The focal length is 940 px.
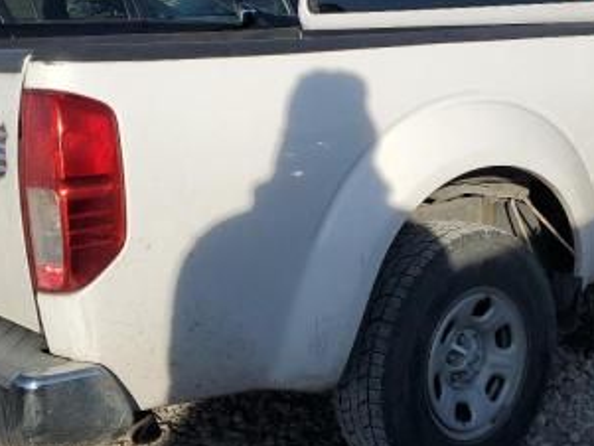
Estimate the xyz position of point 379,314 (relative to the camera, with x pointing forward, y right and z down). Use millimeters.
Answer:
(2642, 233, 257)

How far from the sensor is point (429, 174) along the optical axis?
2607mm

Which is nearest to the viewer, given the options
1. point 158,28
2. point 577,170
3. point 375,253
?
point 375,253

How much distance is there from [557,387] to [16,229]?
87.1 inches

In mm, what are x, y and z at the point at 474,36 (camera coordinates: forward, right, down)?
(2815, 536, -562)

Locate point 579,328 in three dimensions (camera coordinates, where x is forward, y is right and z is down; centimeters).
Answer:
(413, 125, 47)

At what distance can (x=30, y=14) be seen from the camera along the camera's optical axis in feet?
22.9

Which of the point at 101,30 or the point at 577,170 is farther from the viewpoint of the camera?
the point at 101,30

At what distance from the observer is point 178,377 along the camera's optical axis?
7.71ft

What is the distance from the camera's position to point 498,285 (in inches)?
113

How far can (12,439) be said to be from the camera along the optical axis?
2.27 m

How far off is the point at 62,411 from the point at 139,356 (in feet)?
0.69

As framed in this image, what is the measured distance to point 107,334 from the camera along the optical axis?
7.22 feet

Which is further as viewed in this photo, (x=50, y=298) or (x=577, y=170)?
(x=577, y=170)

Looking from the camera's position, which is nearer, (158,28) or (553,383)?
(553,383)

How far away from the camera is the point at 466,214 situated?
3.05 meters

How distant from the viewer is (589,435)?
127 inches

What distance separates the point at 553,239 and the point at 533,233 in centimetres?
8

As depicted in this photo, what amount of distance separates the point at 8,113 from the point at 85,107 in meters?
0.22

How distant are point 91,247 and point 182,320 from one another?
297mm

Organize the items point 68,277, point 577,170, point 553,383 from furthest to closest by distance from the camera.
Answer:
1. point 553,383
2. point 577,170
3. point 68,277

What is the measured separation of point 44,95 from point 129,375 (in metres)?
0.68

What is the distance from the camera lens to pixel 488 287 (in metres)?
2.84
